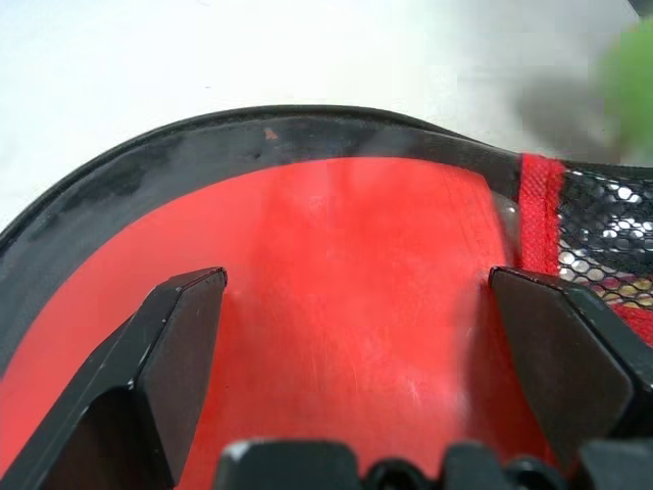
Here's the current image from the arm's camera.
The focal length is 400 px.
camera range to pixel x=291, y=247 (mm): 113
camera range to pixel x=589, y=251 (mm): 109
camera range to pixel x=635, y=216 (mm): 107
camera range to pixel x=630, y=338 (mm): 64
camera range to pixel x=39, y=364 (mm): 100
